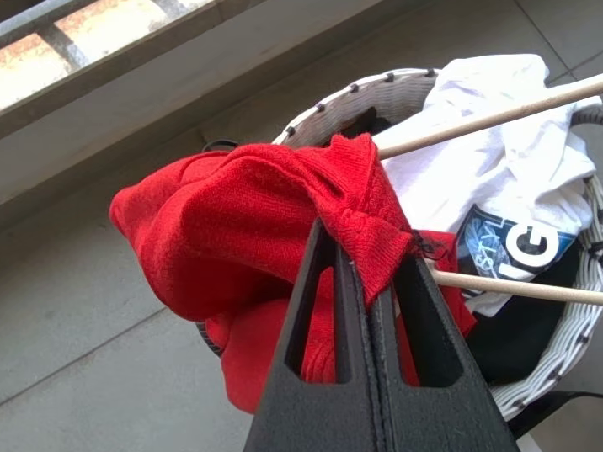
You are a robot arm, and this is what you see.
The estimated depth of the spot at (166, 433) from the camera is 31 inches.
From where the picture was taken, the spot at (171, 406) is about 31 inches away.
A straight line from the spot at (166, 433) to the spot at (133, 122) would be 18 inches long.
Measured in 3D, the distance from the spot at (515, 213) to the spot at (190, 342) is 20 inches.
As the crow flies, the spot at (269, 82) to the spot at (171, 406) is 21 inches.
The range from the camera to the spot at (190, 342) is 32 inches.
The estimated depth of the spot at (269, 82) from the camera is 35 inches.
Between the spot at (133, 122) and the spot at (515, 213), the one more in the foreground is the spot at (515, 213).
